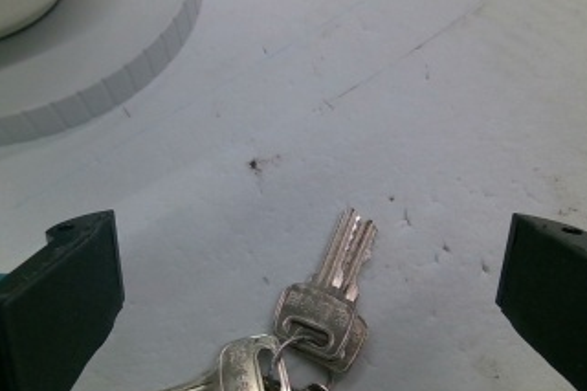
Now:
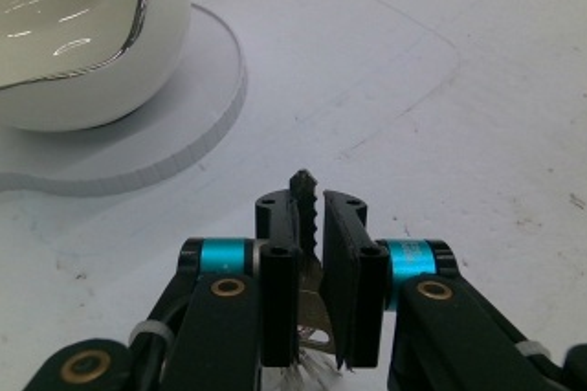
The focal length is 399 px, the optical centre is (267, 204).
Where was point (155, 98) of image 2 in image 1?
[63, 8]
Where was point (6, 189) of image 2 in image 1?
out of view
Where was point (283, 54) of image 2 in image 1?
out of view
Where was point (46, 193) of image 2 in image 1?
out of view
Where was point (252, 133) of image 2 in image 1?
[202, 67]
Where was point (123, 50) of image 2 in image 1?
out of view
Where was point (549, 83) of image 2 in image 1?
out of view
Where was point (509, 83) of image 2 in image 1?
[554, 18]
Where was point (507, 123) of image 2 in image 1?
[550, 73]
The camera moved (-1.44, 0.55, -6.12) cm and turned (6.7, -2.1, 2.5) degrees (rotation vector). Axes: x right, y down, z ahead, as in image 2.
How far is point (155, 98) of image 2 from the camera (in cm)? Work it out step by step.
Match in image 1: (63, 8)
Lens distortion: small
Without the rotation = (63, 8) rotated by (-6.7, 2.1, -2.5) degrees = (83, 74)
Disparity in x = 83 - 155 = -72 px
Pixels from centre = 83 - 267 = -184 px
Depth = (focal length * move right - pixels from centre * move ahead) / disparity = (399 * (-1.44) - (-184) * (-6.12)) / (-72) = (-574.56 - 1126.08) / (-72) = -1700.64 / (-72) = 23.6 cm
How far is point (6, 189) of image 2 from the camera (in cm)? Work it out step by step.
Match in image 1: out of view, so can't triangulate
Estimated depth ≈ 22.1 cm
